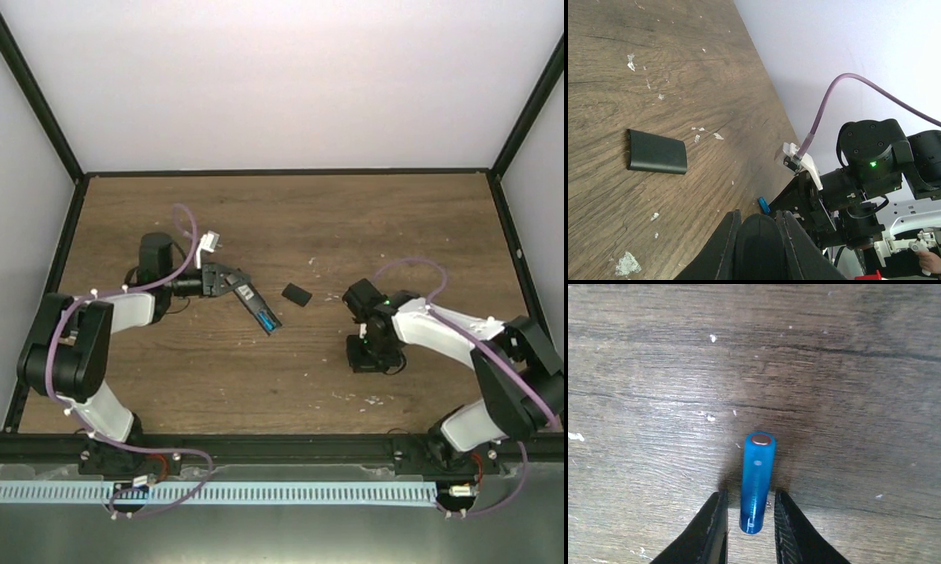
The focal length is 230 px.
[request] Which direction along the image's vertical axis must the gripper shift to point at the blue battery at pixel <757, 479>? Answer in a sentence.
[reply] To line up on the blue battery at pixel <757, 479>, the camera view shows the gripper should go up.
